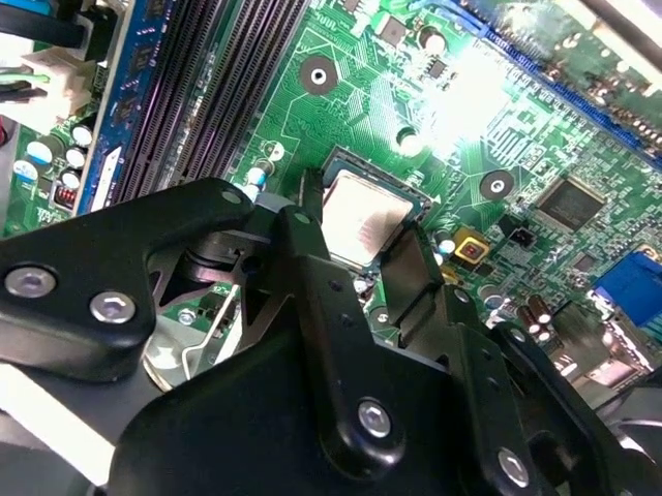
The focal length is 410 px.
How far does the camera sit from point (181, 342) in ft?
0.673

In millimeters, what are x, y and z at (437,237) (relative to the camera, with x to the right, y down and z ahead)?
(41, -3, 158)

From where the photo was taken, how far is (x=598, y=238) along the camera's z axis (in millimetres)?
161

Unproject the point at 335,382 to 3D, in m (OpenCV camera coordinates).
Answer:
(0.001, 0.022, 0.065)

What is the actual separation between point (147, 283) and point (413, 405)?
5.4 centimetres

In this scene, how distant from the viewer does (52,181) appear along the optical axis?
0.482 ft

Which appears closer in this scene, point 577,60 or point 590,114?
point 577,60

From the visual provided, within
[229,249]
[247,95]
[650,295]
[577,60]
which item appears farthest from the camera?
[650,295]

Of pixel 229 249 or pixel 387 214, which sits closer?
pixel 229 249

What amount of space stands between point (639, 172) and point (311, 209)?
0.120 meters

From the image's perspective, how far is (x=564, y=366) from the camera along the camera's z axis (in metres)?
0.190

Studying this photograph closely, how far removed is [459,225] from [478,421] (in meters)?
0.097

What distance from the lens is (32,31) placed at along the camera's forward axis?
3.59 inches

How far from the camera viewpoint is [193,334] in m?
0.202

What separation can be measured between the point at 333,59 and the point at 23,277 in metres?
0.102

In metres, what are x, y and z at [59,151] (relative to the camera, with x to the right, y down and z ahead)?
(-0.092, -0.032, 0.137)

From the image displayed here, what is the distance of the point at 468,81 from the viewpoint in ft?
0.426

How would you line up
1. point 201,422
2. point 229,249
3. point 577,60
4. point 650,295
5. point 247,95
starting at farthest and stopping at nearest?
point 650,295, point 247,95, point 229,249, point 577,60, point 201,422

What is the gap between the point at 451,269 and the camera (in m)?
0.168

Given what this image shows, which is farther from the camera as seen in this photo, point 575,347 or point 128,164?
point 575,347

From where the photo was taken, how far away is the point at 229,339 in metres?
0.174

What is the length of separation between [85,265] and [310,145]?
89 millimetres

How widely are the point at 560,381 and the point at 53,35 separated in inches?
5.96
